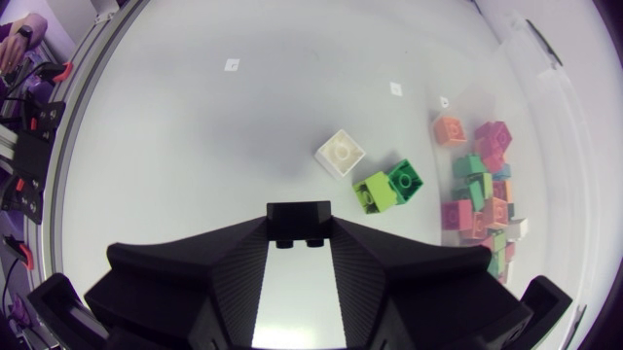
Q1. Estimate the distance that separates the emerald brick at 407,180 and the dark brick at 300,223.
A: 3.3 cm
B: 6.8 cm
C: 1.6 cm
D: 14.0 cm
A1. D: 14.0 cm

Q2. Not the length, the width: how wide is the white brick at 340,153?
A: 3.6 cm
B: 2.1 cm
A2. A: 3.6 cm

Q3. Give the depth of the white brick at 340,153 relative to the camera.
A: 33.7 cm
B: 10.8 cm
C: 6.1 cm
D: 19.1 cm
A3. D: 19.1 cm

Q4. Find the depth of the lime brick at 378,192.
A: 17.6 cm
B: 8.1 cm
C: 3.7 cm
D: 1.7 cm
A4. A: 17.6 cm

